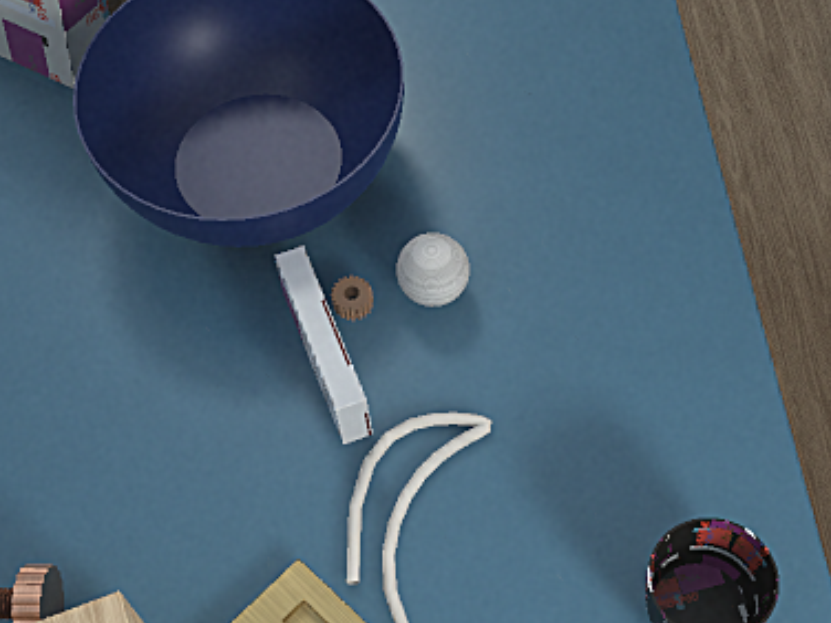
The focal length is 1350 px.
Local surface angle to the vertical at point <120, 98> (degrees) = 29°
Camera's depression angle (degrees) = 60°
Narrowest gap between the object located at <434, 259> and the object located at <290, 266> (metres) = 0.043 metres
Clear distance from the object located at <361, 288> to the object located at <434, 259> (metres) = 0.016 metres
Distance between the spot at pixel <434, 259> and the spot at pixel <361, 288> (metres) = 0.050 metres
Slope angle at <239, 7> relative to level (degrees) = 67°
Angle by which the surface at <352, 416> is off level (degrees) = 89°
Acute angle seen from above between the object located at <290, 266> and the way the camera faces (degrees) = 16°
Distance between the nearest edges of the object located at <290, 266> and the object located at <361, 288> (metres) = 0.006 metres
